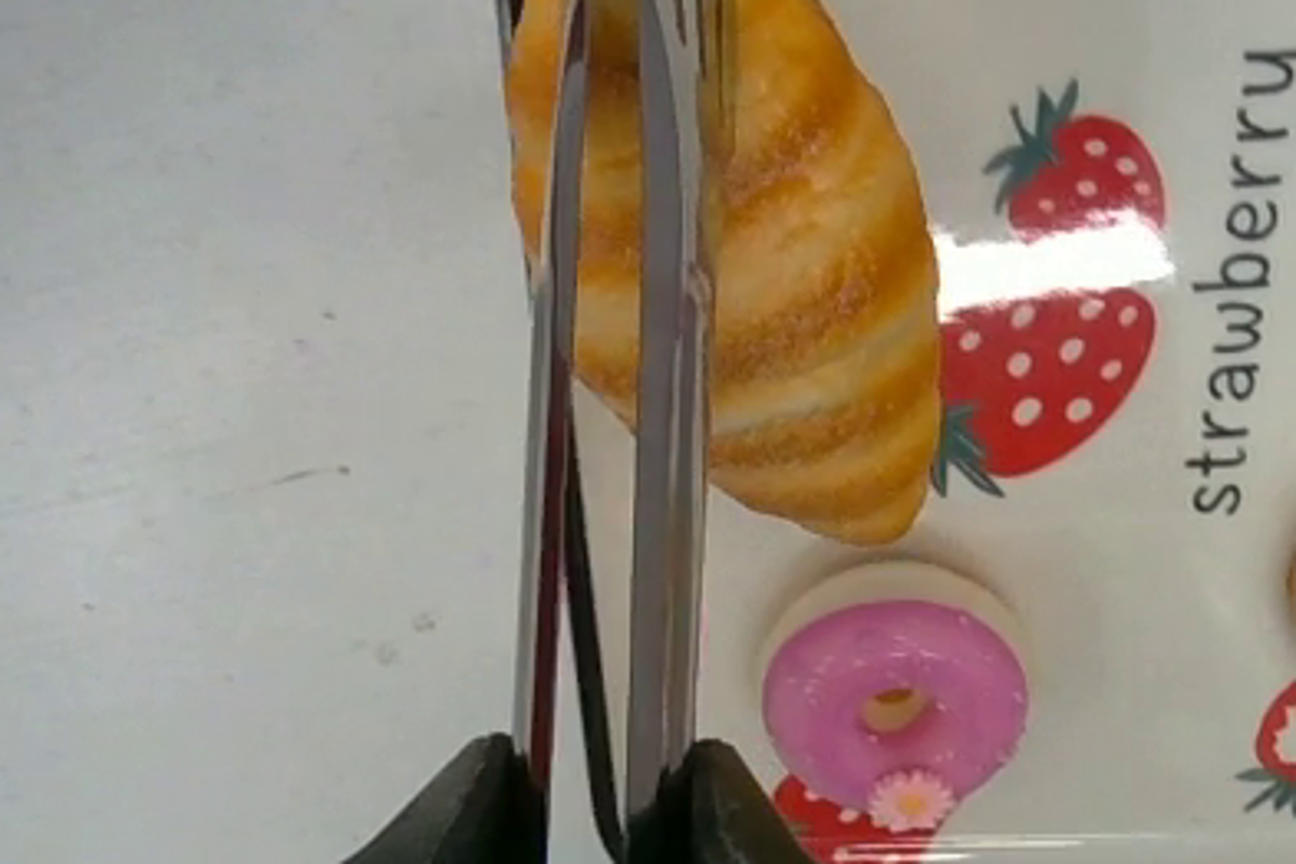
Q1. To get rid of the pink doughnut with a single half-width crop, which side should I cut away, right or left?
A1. Right.

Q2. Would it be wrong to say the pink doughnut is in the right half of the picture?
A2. No.

